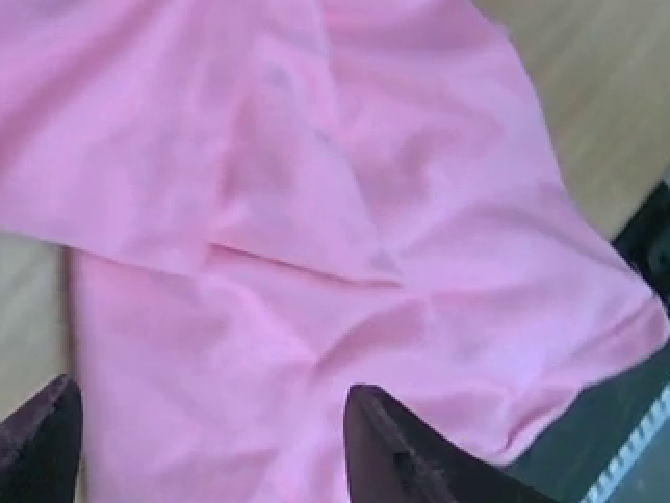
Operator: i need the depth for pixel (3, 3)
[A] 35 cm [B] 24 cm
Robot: B
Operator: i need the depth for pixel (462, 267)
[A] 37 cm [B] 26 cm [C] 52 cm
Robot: A
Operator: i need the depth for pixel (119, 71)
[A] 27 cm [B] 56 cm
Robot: A
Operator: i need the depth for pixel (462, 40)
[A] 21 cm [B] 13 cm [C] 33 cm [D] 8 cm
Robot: C
